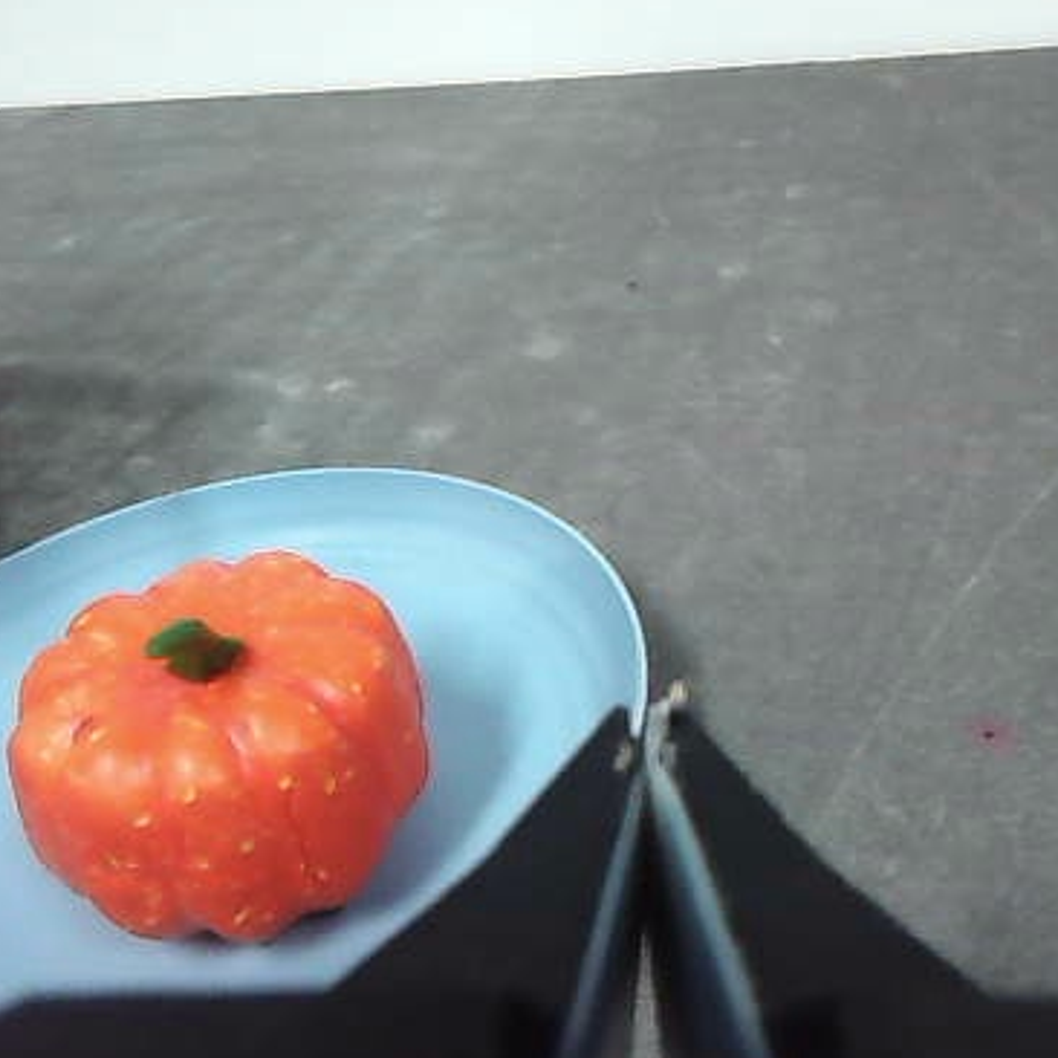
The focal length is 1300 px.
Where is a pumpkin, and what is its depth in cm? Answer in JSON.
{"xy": [215, 747], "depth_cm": 24.0}
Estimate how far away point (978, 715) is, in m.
0.298
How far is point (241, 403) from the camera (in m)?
0.466
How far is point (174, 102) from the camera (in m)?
0.811
